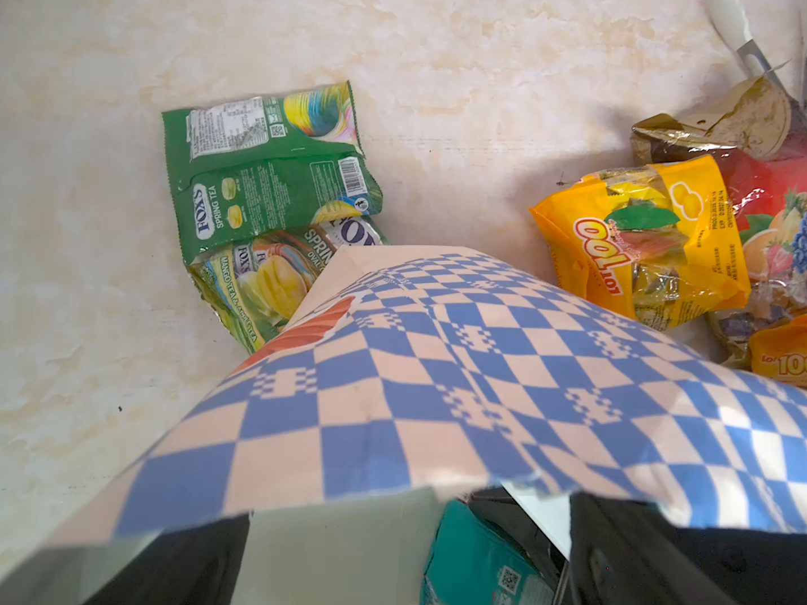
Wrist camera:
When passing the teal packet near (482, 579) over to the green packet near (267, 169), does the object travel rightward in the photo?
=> no
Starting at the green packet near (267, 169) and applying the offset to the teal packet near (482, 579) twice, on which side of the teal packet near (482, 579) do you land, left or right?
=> right
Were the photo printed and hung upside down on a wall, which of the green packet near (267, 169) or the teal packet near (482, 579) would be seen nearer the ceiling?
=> the teal packet
